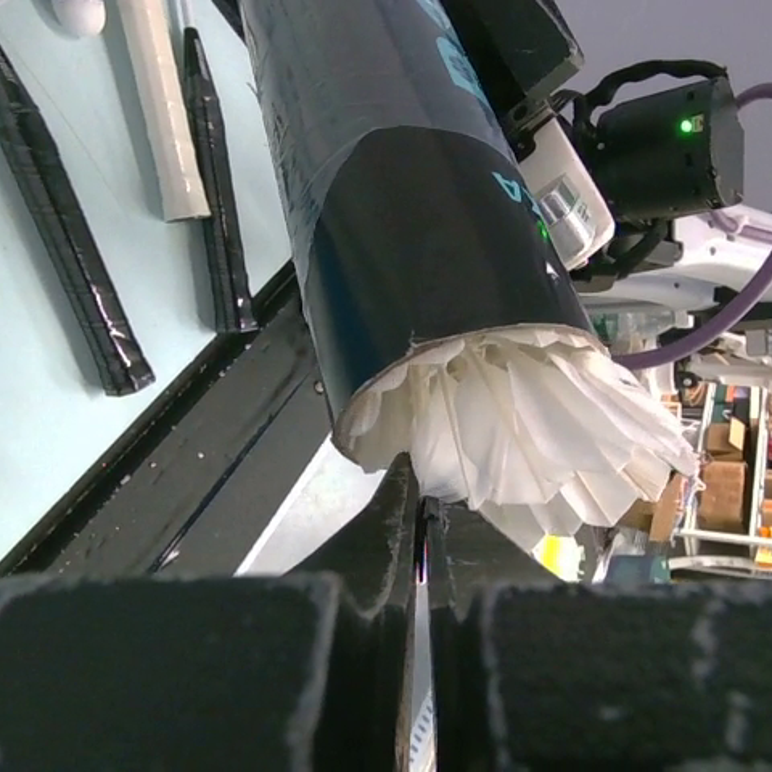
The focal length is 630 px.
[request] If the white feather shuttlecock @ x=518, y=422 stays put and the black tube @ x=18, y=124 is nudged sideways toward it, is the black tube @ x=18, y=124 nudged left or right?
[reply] right
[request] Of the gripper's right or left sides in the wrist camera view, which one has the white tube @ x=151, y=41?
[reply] left
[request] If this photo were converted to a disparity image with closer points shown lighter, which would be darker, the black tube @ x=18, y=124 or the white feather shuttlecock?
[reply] the black tube
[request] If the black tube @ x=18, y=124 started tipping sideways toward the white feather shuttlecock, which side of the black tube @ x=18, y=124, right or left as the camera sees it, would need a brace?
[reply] right
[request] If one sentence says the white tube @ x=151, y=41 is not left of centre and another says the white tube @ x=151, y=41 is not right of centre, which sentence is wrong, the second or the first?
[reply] the first
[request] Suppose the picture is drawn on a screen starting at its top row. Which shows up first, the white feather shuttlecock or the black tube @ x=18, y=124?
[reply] the black tube
